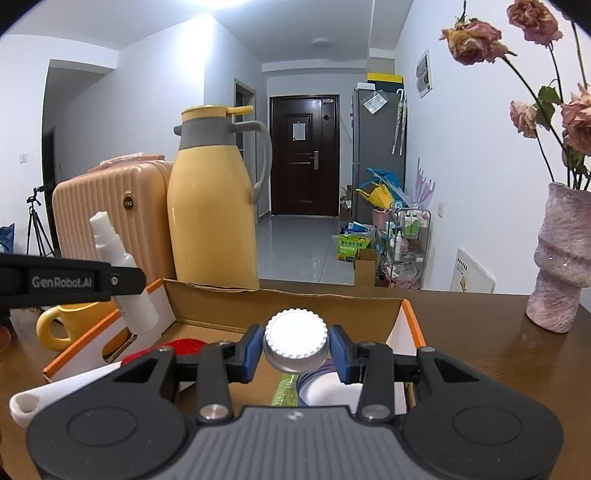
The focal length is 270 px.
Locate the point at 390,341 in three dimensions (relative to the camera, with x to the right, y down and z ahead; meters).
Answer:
(0.115, 0.091, 0.314)

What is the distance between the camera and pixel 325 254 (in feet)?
9.977

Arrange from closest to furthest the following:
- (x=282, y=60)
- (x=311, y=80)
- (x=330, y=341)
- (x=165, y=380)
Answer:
(x=165, y=380), (x=330, y=341), (x=282, y=60), (x=311, y=80)

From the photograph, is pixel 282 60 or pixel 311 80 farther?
pixel 311 80

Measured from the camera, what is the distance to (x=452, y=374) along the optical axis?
7.4 cm

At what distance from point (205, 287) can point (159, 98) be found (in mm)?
2973

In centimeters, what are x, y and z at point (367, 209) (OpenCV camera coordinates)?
(74.8, -61.0, 279.7)

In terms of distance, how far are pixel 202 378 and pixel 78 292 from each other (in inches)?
2.81

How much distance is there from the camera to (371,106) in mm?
2415

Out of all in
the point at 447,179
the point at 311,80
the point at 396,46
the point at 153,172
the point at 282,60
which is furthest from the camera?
the point at 311,80

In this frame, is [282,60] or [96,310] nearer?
[96,310]

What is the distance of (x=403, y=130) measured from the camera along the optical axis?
2.435m

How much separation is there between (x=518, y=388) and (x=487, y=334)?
0.118 meters

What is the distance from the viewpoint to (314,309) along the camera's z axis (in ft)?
1.081

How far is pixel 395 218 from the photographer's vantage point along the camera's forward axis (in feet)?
6.190

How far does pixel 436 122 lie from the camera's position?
1.516 metres

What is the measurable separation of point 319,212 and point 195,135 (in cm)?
437.9

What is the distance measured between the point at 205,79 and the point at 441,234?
2.561 m

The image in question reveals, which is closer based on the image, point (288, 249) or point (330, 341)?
point (330, 341)

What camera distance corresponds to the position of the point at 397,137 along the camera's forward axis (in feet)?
8.165

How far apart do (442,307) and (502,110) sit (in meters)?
0.920

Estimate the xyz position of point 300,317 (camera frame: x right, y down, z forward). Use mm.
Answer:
(2, 28, 150)

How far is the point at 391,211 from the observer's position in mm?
2013
